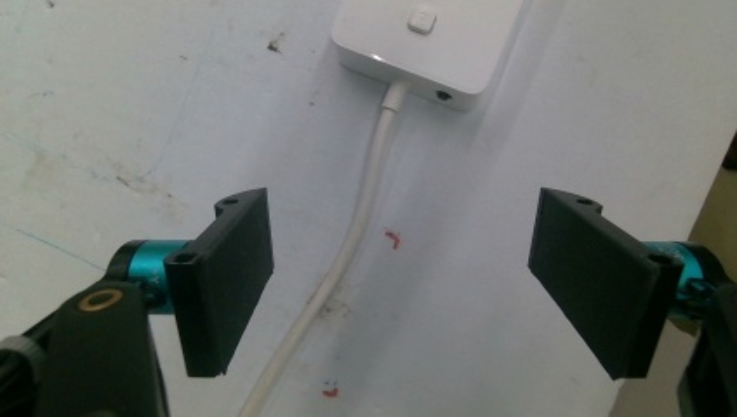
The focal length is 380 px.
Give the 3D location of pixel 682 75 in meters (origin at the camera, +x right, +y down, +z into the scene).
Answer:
(0.174, -0.074, 0.208)

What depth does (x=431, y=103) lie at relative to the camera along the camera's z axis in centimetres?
21.8

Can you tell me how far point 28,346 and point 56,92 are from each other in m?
0.25

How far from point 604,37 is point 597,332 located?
198mm

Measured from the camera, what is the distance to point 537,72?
21.4 cm

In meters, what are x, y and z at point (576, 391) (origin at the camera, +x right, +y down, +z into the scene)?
(0.113, 0.100, 0.204)

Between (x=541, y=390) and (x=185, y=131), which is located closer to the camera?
(x=541, y=390)

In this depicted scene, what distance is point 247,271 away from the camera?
0.307 feet

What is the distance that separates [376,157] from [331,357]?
0.387 ft

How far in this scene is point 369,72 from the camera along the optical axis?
212mm

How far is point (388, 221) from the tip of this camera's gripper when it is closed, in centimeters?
10.4

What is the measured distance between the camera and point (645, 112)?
20.7 cm

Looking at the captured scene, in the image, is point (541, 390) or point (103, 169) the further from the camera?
point (103, 169)

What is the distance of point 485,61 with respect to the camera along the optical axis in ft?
0.61

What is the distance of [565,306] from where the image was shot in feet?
0.32

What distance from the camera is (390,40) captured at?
0.628 ft

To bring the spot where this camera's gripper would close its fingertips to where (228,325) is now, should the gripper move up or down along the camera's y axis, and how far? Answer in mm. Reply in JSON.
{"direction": "down", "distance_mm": 18}

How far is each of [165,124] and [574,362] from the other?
10.86 inches

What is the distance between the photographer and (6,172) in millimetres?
242

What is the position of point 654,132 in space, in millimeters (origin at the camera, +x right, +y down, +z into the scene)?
(158, -42, 206)

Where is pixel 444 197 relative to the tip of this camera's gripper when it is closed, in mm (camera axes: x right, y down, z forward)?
(33, -14, 102)

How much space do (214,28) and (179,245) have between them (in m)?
0.20

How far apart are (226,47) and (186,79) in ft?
0.10

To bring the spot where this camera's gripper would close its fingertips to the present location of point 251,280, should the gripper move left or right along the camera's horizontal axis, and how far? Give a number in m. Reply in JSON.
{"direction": "left", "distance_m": 0.039}

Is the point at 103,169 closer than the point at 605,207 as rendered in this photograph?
No
